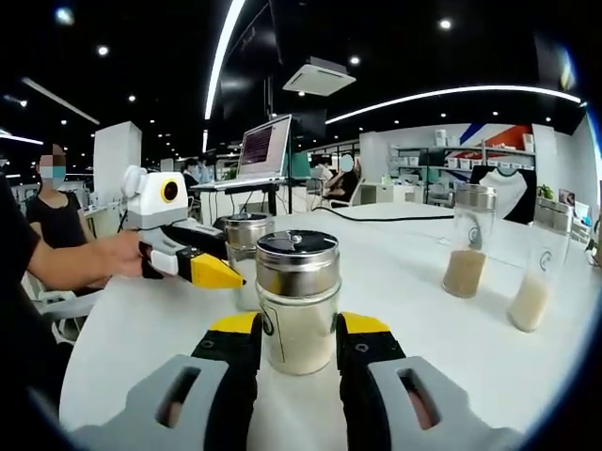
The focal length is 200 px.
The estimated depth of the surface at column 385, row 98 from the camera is 339.3 centimetres.
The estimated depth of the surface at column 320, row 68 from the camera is 215.7 centimetres.
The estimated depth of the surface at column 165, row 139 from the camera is 481.0 centimetres.
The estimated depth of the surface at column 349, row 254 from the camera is 30.6 centimetres.
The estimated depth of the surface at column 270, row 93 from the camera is 72.3 centimetres.
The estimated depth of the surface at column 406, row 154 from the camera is 464.9 centimetres.
